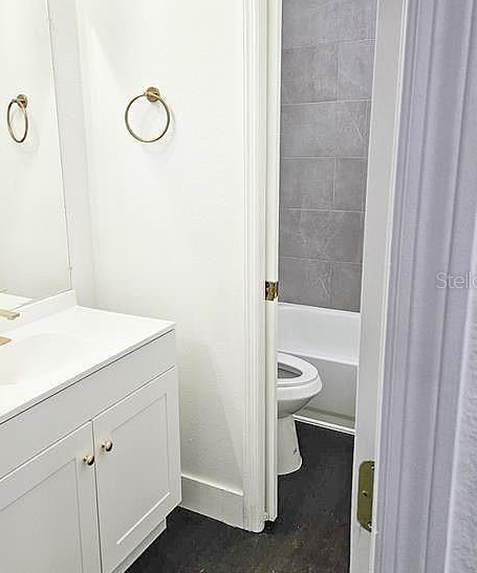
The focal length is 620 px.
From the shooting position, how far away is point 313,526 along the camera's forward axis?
228 centimetres

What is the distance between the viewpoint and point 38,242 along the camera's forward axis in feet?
6.81

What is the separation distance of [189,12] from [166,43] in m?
0.12

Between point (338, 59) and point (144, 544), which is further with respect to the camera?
point (338, 59)

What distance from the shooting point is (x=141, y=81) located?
6.71 ft

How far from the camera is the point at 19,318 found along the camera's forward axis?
1991 mm

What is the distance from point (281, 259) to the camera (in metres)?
3.48

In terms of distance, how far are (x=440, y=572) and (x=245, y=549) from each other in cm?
177

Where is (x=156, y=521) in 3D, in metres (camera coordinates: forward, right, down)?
(2.02, -0.27, 0.77)

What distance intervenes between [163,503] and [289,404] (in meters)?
0.72

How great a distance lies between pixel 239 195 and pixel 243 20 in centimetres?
52

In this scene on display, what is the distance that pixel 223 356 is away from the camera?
214 centimetres

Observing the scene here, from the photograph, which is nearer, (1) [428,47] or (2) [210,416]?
(1) [428,47]

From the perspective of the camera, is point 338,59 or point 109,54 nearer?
point 109,54

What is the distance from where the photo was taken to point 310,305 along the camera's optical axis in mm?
3463

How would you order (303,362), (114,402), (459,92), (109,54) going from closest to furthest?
(459,92) → (114,402) → (109,54) → (303,362)

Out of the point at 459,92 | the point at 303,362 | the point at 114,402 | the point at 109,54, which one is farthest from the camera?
the point at 303,362

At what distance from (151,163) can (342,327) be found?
163cm

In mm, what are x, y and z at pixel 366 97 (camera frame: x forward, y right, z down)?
(3075, 627, -930)

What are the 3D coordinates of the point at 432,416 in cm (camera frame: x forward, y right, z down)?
(50, 15, 10)

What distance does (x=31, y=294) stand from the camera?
2056 mm

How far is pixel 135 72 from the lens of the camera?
6.72 feet

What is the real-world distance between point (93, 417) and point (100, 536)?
0.36 m
